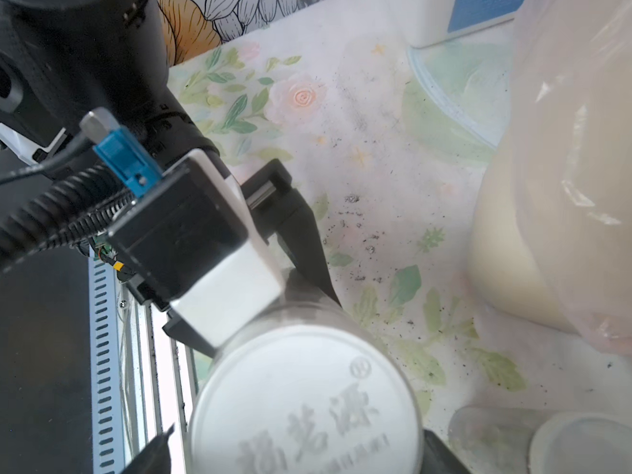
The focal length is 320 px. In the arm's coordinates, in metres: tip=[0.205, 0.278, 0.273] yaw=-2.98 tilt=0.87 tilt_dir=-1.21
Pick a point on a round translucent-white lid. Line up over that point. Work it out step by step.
Round translucent-white lid: at (303, 426)
Going straight down, the gripper lands at: (292, 447)
Error right in the picture ≈ 0.006 m
Error up in the picture ≈ 0.006 m
Picture right, in the arm's axes = (cos(yaw), sin(yaw)) = (cos(-2.98), sin(-2.98)) = (-0.987, -0.161)
Picture up, in the arm's axes = (-sin(yaw), cos(yaw)) = (0.161, -0.987)
Move = error right × picture right + error up × picture up = 0.006 × (-0.987, -0.161) + 0.006 × (0.161, -0.987) = (-0.005, -0.007) m
Target = tip + move = (0.205, 0.278) + (-0.005, -0.007) = (0.200, 0.271) m
Distance to move = √((-0.005)² + (-0.007)²) = 0.009 m
Lined up to begin with (within 0.02 m)? 0.009 < 0.02, so yes
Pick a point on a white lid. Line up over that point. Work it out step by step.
White lid: at (604, 466)
Going straight down, the gripper lands at: (292, 447)
Error right in the picture ≈ 0.125 m
Error up in the picture ≈ -0.011 m
Picture right, in the arm's axes = (cos(yaw), sin(yaw)) = (cos(-2.98), sin(-2.98)) = (-0.987, -0.161)
Picture up, in the arm's axes = (-sin(yaw), cos(yaw)) = (0.161, -0.987)
Move = error right × picture right + error up × picture up = 0.125 × (-0.987, -0.161) + (-0.011) × (0.161, -0.987) = (-0.125, -0.009) m
Target = tip + move = (0.205, 0.278) + (-0.125, -0.009) = (0.080, 0.269) m
Distance to move = √((-0.125)² + (-0.009)²) = 0.125 m
Lined up to begin with (within 0.02 m)? 0.125 ≥ 0.02, so no
